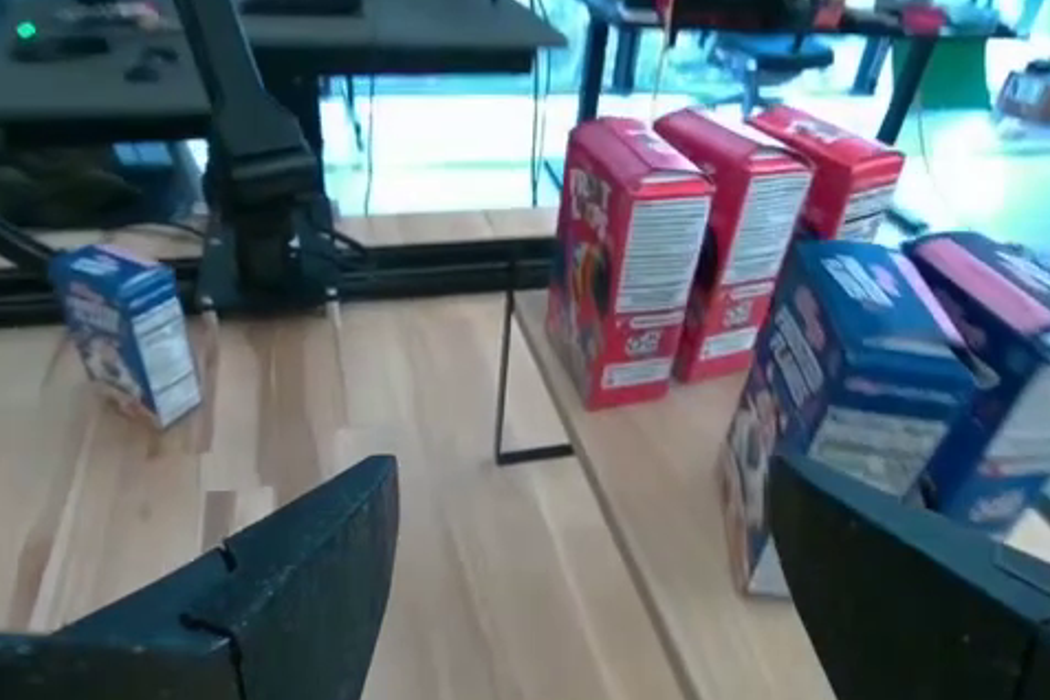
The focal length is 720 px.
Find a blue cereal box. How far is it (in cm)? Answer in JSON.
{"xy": [117, 289], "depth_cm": 46.0}
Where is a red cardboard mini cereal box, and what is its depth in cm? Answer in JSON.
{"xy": [635, 197], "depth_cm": 29.2}
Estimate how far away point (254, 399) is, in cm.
56.8
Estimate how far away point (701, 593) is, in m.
0.281
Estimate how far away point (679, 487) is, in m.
0.325
